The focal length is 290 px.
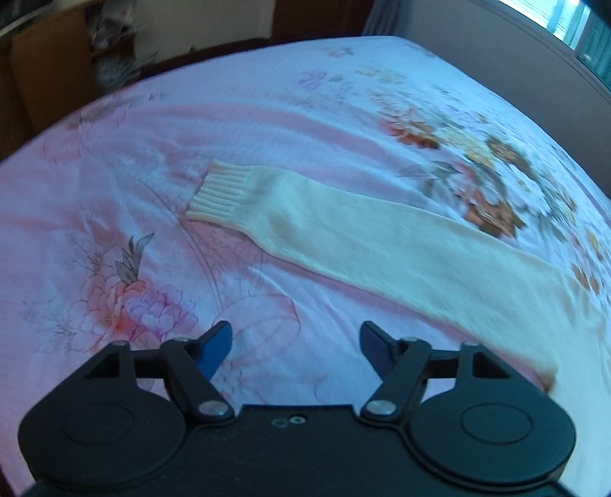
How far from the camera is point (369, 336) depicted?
128 millimetres

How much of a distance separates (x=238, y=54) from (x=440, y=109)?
1.326ft

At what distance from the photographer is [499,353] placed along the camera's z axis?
197mm

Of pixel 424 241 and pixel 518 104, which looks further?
pixel 518 104

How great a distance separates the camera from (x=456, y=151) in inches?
13.91

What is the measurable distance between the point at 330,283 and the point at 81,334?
0.640 ft

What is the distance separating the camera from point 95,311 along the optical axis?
0.560ft

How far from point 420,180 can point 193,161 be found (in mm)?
250

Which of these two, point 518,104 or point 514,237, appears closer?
point 514,237

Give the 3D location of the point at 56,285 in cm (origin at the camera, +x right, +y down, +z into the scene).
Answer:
(-20.2, 2.2, 17.2)

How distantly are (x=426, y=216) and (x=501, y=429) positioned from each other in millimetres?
254

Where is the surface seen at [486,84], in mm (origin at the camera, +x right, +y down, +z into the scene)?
(1092, -1014, 1145)

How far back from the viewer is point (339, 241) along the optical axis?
234mm

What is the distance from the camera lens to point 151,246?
0.675ft

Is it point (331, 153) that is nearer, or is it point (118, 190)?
point (118, 190)

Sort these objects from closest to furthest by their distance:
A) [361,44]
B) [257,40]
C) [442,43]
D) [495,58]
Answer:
[361,44]
[495,58]
[442,43]
[257,40]

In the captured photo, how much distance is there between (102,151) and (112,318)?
0.20m

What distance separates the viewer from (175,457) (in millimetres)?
43

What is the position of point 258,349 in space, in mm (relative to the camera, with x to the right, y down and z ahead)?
(-26, 59, 179)

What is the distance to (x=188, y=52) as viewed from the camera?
1595 mm

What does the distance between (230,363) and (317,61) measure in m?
0.54

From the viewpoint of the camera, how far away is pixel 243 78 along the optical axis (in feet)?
1.22

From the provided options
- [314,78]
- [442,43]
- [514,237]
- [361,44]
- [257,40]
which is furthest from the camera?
[257,40]
